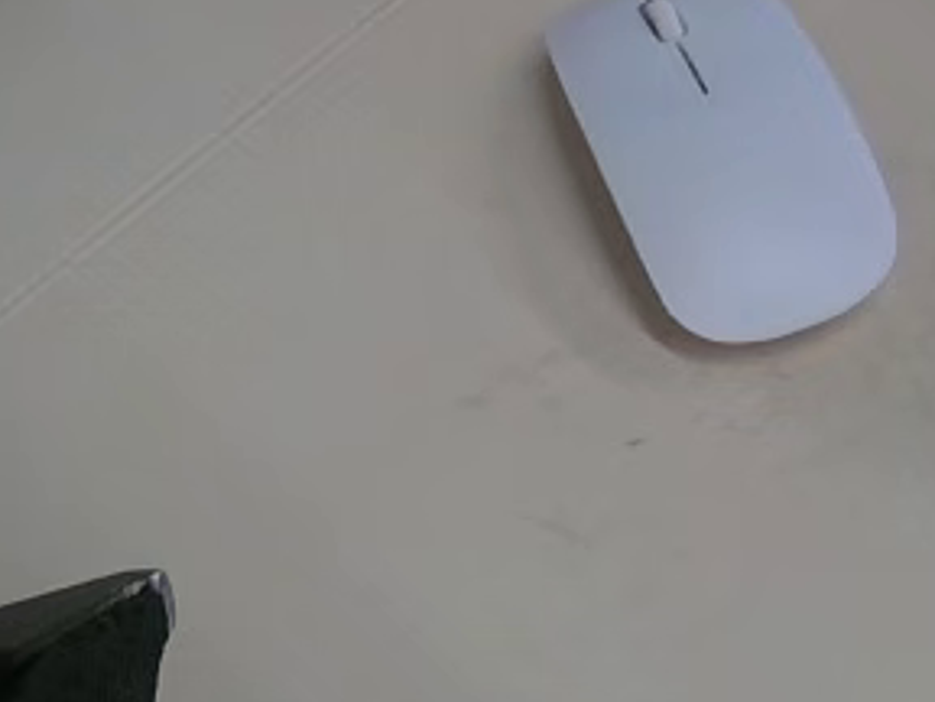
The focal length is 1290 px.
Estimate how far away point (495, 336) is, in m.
0.287
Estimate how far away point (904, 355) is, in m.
0.264
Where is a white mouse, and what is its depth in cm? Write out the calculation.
Location: (715, 115)
Edge pixels: (619, 203), (846, 99)
Size in the image = sqrt((846 - 619)**2 + (203 - 99)**2) = 250 px
True size ~ 5.3 cm
Depth = focal length * true size / size in the image = 1290 * 5.3 / 250 = 27.3 cm
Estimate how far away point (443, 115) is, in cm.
32.0
